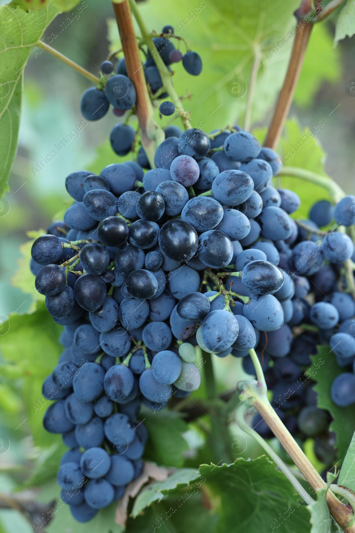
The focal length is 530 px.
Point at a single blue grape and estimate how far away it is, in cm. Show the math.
Location: (219, 330)
Endpoints: (213, 351), (225, 310)
Apparent size = √((225 - 213)² + (351 - 310)²) = 43 px
True size ≈ 1.7 cm
Depth = focal length · true size / apparent size = 530 · 1.7 / 43 = 21.0 cm
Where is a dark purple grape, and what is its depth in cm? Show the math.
Location: (178, 240)
Endpoints: (168, 221), (188, 259)
Apparent size = √((188 - 168)² + (259 - 221)²) = 43 px
True size ≈ 1.7 cm
Depth = focal length · true size / apparent size = 530 · 1.7 / 43 = 21.0 cm
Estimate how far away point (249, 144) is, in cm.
23.4
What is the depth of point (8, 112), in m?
0.249
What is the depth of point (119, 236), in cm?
21.7
